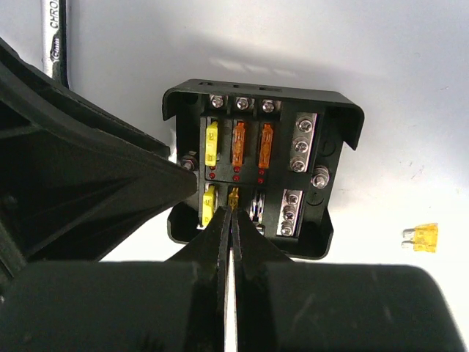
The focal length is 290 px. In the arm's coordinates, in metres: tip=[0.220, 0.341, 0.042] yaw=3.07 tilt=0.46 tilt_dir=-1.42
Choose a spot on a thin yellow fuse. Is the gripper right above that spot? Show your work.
Thin yellow fuse: pixel (212, 130)
Going straight down, the gripper lands at: (233, 184)
Error right in the picture ≈ -0.004 m
Error up in the picture ≈ 0.044 m
Picture right, in the arm's axes = (cos(yaw), sin(yaw)) = (cos(3.07), sin(3.07)) = (-0.997, 0.072)
Picture up, in the arm's axes = (-sin(yaw), cos(yaw)) = (-0.072, -0.997)
Move = error right * picture right + error up * picture up = -0.004 * (-0.997, 0.072) + 0.044 * (-0.072, -0.997) = (0.001, -0.044) m
Goal = tip + move = (0.220, 0.341) + (0.001, -0.044) = (0.221, 0.297) m
Distance to move = sqrt(0.001^2 + (-0.044)^2) = 0.044 m
Lined up (within 0.02 m)? 0.044 >= 0.02, so no
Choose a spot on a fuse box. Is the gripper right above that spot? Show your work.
Fuse box: pixel (261, 146)
Going straight down, the gripper lands at: (233, 184)
Error right in the picture ≈ 0.017 m
Error up in the picture ≈ 0.036 m
Picture right, in the arm's axes = (cos(yaw), sin(yaw)) = (cos(3.07), sin(3.07)) = (-0.997, 0.072)
Picture up, in the arm's axes = (-sin(yaw), cos(yaw)) = (-0.072, -0.997)
Move = error right * picture right + error up * picture up = 0.017 * (-0.997, 0.072) + 0.036 * (-0.072, -0.997) = (-0.020, -0.035) m
Goal = tip + move = (0.220, 0.341) + (-0.020, -0.035) = (0.200, 0.306) m
Distance to move = sqrt((-0.020)^2 + (-0.035)^2) = 0.040 m
Lined up (within 0.02 m)? 0.040 >= 0.02, so no
